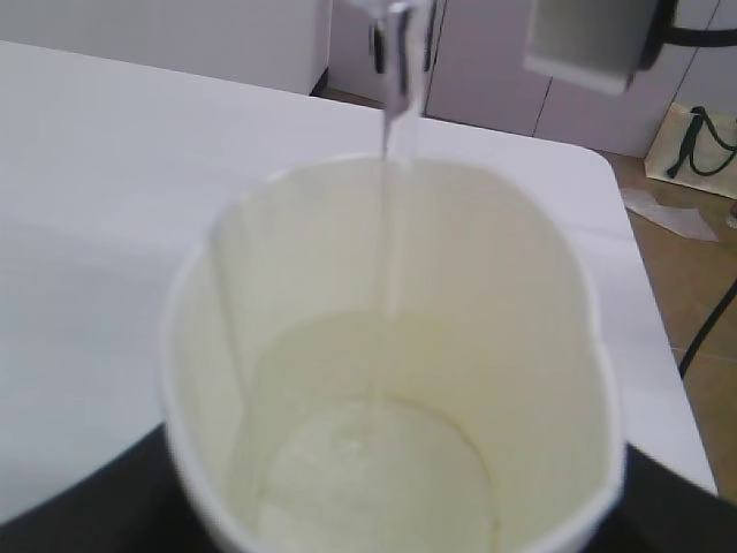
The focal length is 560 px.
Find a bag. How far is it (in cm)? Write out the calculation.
Location: (692, 152)
Edges: (689, 186), (707, 113)
Size in pixels = sqrt((707 - 689)^2 + (186 - 113)^2) = 75 px
Actual size ≈ 25.0 cm
Depth = focal length * actual size / size in pixels = 560 * 25.0 / 75 = 186.7 cm
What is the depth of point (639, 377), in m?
0.291
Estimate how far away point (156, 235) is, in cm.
33.6
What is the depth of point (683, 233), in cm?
177.6
